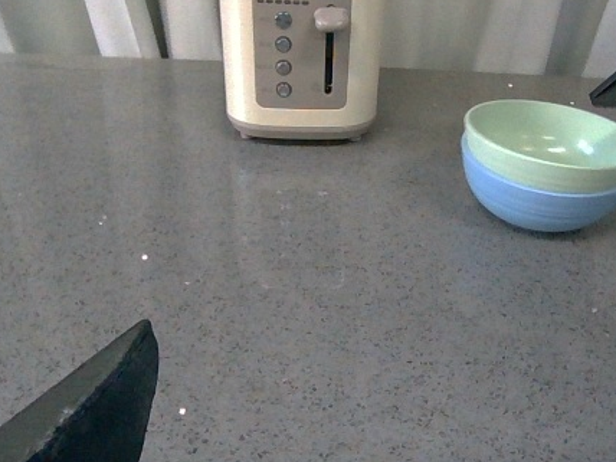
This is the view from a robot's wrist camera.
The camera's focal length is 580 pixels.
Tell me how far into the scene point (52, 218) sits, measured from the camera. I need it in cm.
Close to 46.2 centimetres.
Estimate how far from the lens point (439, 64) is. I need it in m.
Maybe 0.778 metres.
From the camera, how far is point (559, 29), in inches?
Around 29.7 inches.
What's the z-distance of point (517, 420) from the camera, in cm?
That's 30.1 centimetres.
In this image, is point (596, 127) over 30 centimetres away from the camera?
Yep
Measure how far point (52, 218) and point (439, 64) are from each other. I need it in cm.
54.3 centimetres
